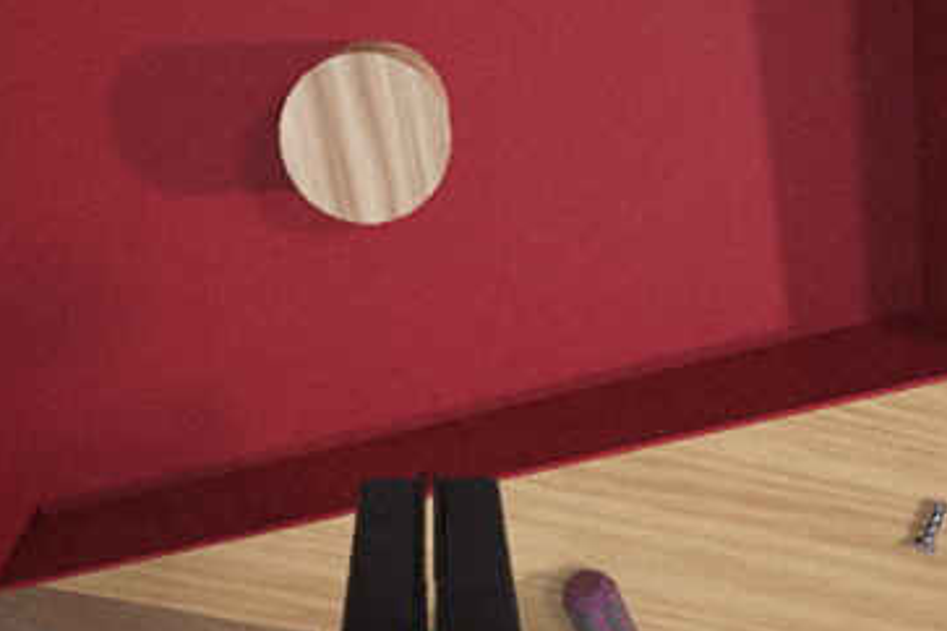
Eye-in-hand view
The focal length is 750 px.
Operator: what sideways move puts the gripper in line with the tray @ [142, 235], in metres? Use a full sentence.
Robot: Measured sideways from the fingers, the position of the tray @ [142, 235] is 0.087 m to the left.
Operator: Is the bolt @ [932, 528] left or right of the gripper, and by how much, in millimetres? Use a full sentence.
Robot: Taken left-right from the claw, the bolt @ [932, 528] is located 181 mm to the right.
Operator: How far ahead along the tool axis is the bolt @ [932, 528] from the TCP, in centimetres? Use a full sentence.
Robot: Looking down the gripper's axis, the fingertips are behind the bolt @ [932, 528] by 13.4 cm.
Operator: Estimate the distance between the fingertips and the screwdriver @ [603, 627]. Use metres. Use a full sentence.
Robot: Distance from the claw tips to the screwdriver @ [603, 627] is estimated at 0.202 m.
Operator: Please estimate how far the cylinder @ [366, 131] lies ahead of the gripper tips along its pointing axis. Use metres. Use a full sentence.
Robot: The axial distance from the jaws to the cylinder @ [366, 131] is 0.100 m.
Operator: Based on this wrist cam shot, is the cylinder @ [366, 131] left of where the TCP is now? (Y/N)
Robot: Y
